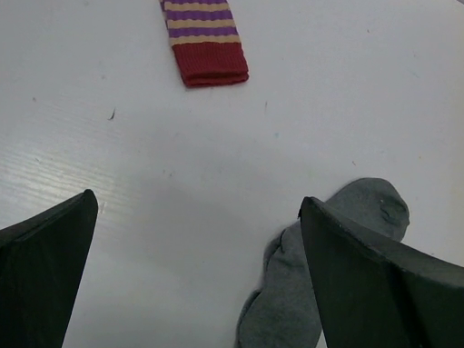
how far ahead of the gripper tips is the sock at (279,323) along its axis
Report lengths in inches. 0.6
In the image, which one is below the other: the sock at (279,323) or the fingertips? the sock at (279,323)
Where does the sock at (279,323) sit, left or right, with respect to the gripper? right
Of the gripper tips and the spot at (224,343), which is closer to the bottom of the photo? the spot at (224,343)
